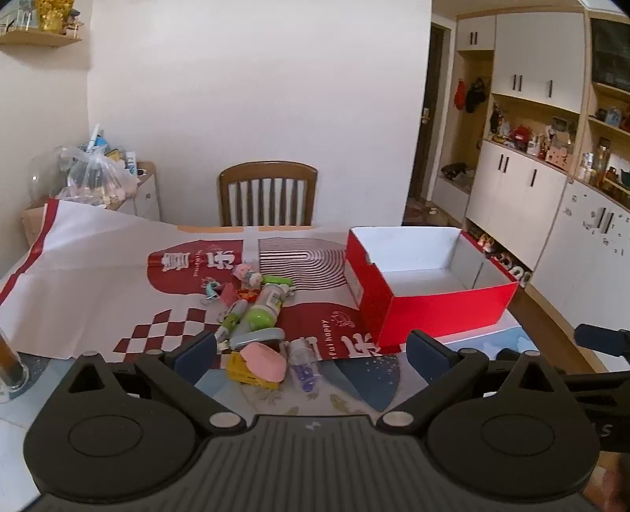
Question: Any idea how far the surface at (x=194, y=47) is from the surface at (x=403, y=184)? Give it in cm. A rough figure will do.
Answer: 127 cm.

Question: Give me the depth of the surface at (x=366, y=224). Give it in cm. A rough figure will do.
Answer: 161 cm.

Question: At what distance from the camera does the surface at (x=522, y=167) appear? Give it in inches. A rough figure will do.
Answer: 72 in.

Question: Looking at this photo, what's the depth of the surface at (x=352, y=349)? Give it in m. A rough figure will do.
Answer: 0.45 m.

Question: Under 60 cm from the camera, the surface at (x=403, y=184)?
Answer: No.

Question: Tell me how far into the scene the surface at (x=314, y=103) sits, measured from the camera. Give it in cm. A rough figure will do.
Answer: 121 cm.

